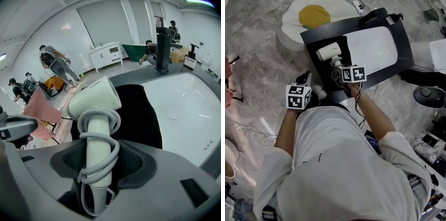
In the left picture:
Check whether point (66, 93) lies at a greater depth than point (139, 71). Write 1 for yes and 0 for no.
1
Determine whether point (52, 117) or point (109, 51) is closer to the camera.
point (52, 117)
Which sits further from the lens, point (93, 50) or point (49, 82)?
point (49, 82)
